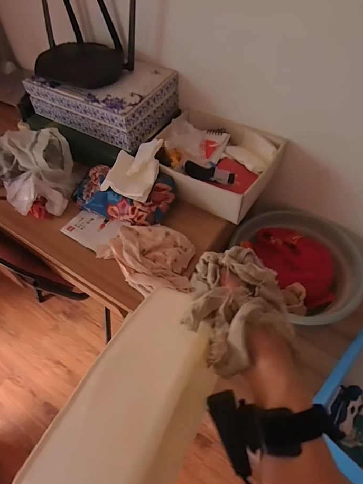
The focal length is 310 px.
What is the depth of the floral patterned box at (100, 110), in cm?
80.2
